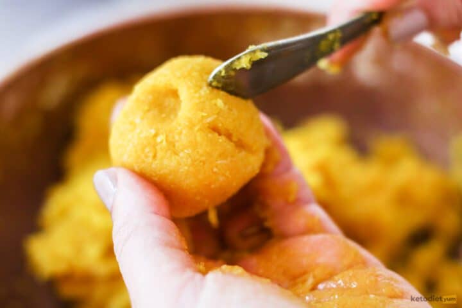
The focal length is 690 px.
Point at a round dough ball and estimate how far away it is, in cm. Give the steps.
Location: (188, 135)
Edge pixels: (135, 85), (240, 187)
Size in pixels = sqrt((240 - 135)**2 + (187 - 85)**2) = 146 px
True size ~ 4.6 cm
Depth = focal length * true size / size in pixels = 690 * 4.6 / 146 = 21.7 cm
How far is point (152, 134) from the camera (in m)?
0.216
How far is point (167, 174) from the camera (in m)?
0.214
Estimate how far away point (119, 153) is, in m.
0.221
